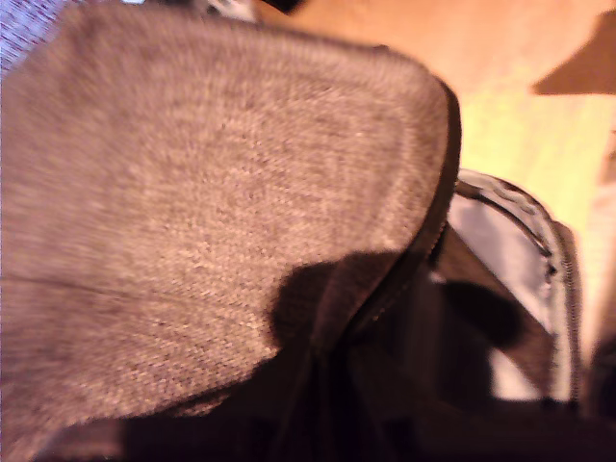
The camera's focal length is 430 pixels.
Taking depth into account, the spot at 436,430 and the spot at 534,174 are 36 cm apart.
Between the spot at 539,156 and the spot at 395,391, the one lying at greater depth is the spot at 539,156.
Of the spot at 361,349 and the spot at 504,53, the one with the larger depth is the spot at 504,53.
The camera sees the spot at 436,430 at a depth of 5 cm.
